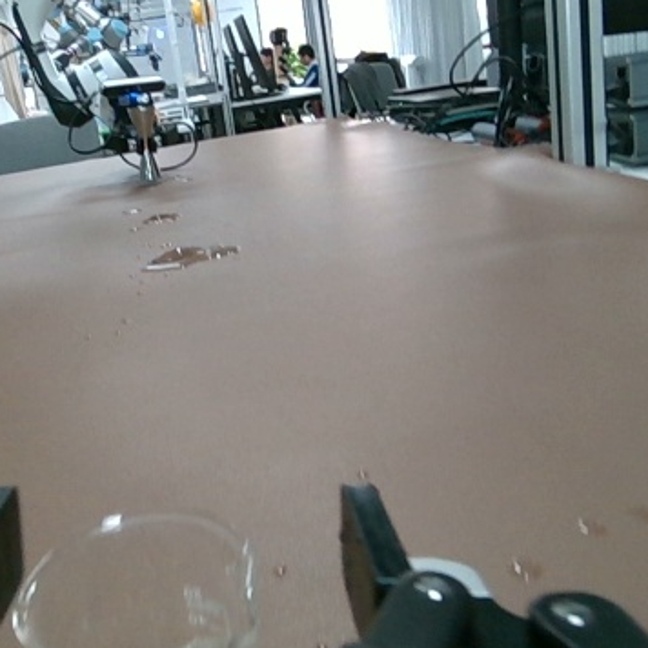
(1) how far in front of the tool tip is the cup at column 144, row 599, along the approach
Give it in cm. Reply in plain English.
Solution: For the fingertips to be even with the cup at column 144, row 599, the arm must advance 5.0 centimeters.
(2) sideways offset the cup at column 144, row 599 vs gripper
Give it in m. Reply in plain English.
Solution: The sideways correction needed to align the end effector with the cup at column 144, row 599 is 0.015 meters left.
